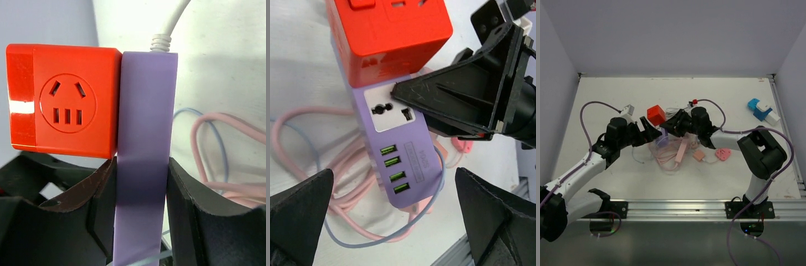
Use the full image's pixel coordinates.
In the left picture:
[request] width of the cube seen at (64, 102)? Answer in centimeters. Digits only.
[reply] 6
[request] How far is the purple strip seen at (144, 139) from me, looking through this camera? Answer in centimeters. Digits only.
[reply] 12
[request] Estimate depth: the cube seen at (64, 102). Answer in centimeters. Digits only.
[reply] 11
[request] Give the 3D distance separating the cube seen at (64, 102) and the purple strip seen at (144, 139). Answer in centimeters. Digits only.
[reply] 5
